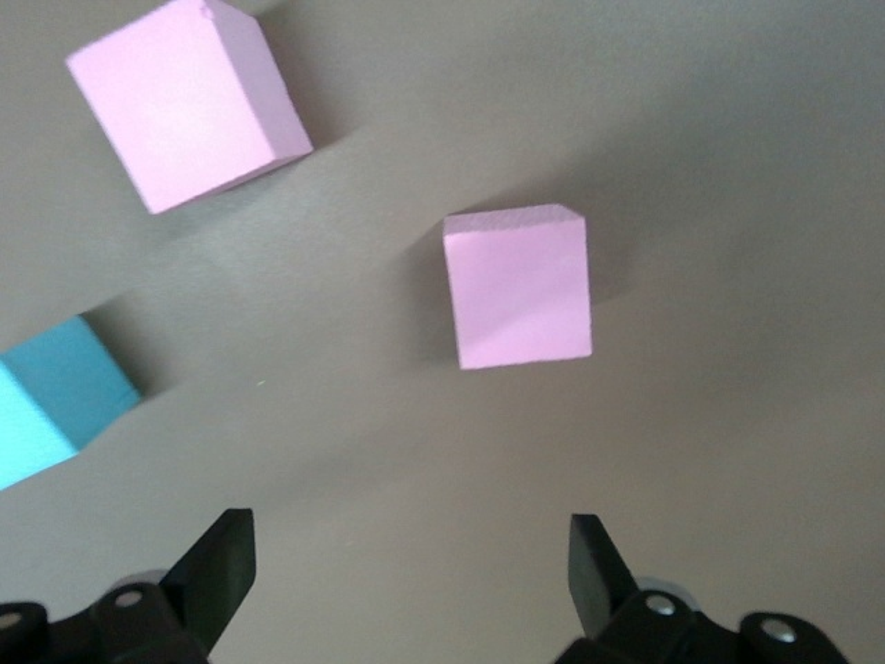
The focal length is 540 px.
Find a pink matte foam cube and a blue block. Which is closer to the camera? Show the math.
Pink matte foam cube: at (183, 86), depth: about 20.6 cm
Blue block: at (65, 388), depth: about 27.4 cm
Depths: 20.6 < 27.4
Answer: pink matte foam cube
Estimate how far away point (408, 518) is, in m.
0.350
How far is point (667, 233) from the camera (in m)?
0.282
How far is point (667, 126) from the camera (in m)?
0.264
